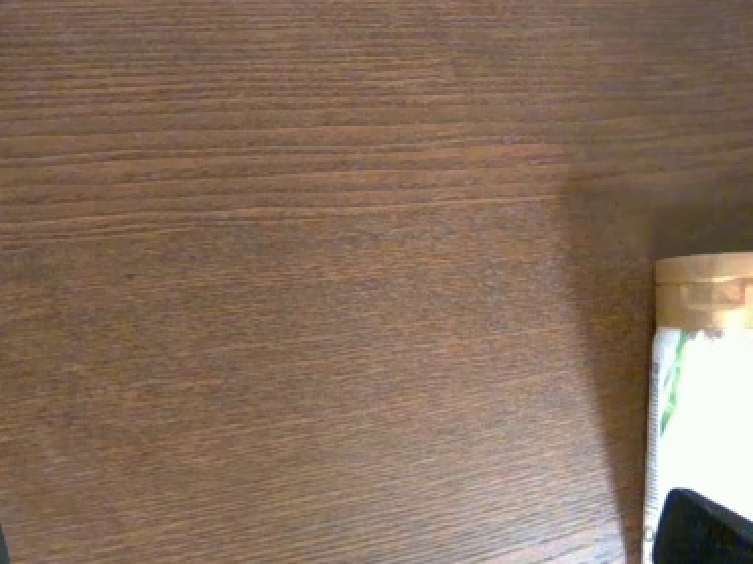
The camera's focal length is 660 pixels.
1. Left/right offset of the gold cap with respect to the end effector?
14.1 cm to the right
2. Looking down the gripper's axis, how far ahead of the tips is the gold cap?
approx. 14.4 cm
